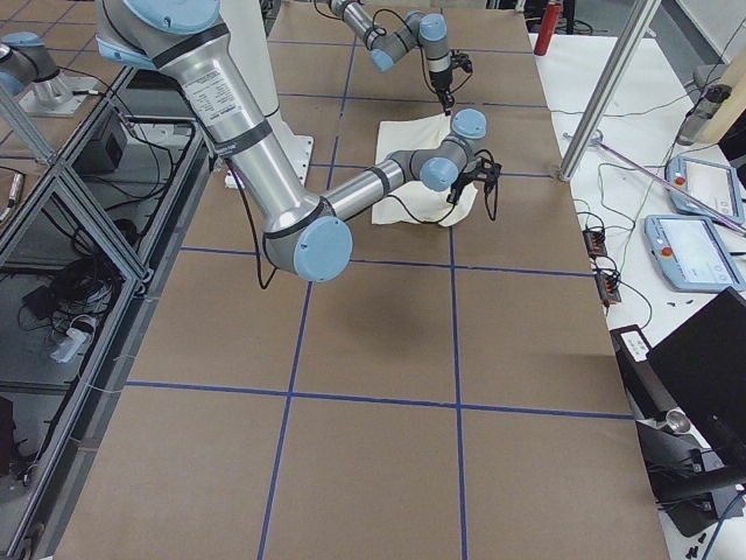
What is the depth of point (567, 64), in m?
2.043
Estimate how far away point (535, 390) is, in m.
1.028
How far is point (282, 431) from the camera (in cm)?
97.4
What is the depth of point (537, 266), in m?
1.234
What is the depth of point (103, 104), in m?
1.764
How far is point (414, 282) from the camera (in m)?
1.201
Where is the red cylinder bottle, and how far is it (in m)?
(551, 18), 1.963 m
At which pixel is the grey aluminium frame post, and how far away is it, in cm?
(603, 100), 118.6 cm
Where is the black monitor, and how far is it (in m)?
(697, 375), 0.882 m
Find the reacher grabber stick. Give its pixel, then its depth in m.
(598, 140), 1.687 m
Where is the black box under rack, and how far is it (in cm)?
(101, 154), 240.7 cm
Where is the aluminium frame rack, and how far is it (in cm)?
(111, 179), 245.3 cm
